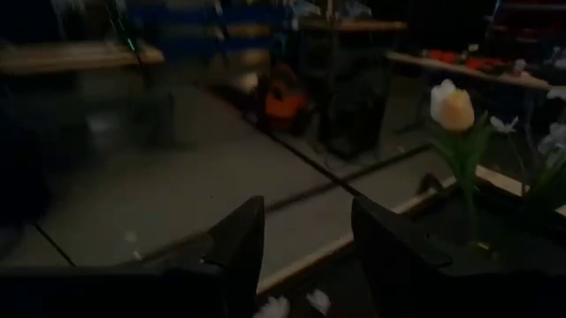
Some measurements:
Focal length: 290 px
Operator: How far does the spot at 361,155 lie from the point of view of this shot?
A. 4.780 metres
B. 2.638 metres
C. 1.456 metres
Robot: B
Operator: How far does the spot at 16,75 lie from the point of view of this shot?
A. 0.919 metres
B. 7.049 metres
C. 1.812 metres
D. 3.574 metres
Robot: C
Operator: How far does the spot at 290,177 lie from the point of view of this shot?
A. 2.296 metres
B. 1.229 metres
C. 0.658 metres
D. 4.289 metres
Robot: A
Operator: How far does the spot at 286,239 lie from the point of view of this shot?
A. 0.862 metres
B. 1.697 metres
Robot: B
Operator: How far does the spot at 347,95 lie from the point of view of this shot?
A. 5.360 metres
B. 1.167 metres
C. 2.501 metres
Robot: C
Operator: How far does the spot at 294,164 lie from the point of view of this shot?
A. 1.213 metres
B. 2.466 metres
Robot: B
